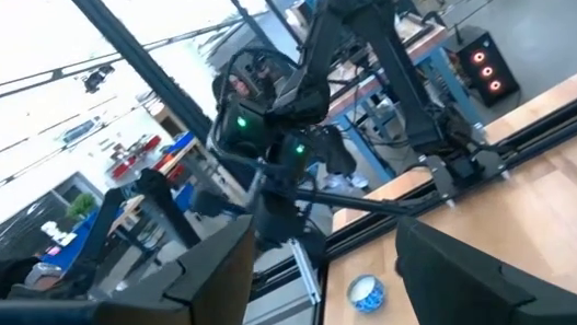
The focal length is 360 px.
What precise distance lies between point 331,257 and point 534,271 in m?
0.416

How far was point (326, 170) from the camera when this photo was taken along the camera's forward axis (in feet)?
8.178

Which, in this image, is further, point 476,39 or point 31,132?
point 31,132

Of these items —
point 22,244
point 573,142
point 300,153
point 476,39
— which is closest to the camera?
point 300,153

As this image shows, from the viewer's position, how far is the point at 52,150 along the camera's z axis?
12.757 feet

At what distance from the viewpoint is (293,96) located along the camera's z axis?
455mm

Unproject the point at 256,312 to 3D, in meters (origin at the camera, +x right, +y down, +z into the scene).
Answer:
(-0.076, 0.359, 0.843)

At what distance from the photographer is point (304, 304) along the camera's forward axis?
0.736 meters

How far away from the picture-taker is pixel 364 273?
690 millimetres

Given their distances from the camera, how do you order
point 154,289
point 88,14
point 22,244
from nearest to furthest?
point 154,289, point 88,14, point 22,244

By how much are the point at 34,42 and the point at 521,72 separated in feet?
14.424

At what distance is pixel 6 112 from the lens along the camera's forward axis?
373.7 cm

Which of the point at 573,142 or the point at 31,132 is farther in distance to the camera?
the point at 31,132

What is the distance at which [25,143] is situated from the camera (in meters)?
3.781

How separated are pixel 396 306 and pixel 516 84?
2488mm

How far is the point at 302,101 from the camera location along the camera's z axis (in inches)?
17.92

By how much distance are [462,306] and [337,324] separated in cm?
62.0

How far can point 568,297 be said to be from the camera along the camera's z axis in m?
0.060

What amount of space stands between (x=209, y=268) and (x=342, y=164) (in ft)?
7.919

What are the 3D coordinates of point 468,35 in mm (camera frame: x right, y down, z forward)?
(1286, -909, 2522)

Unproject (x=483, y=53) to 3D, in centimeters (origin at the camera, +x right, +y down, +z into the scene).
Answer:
(133.6, -75.0, 240.8)

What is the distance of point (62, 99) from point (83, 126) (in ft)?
1.266

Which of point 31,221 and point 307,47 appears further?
point 31,221
